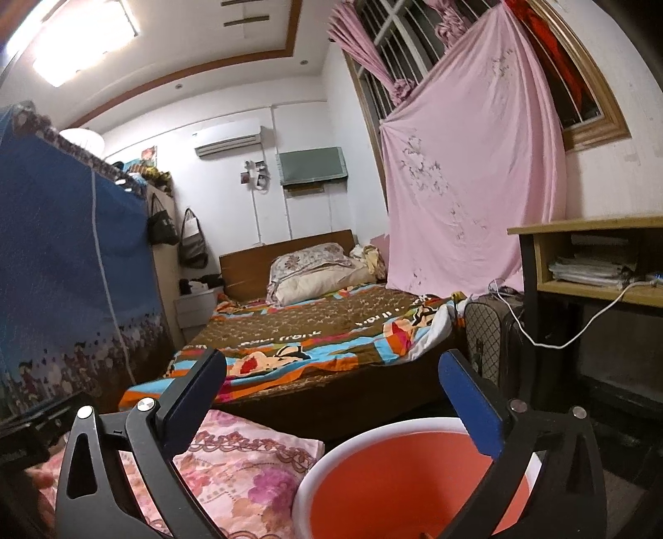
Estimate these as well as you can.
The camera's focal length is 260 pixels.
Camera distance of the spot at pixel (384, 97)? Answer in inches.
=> Depth: 60.1 inches.
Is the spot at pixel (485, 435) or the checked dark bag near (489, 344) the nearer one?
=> I'd say the spot at pixel (485, 435).
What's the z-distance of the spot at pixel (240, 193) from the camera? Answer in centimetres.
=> Roughly 251.5 centimetres from the viewpoint.
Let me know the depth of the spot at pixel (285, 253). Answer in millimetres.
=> Looks like 2537 millimetres.
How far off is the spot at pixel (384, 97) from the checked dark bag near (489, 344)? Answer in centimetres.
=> It's about 178.5 centimetres.
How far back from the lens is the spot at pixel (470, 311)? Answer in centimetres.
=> It's roughly 69.7 centimetres from the lens.
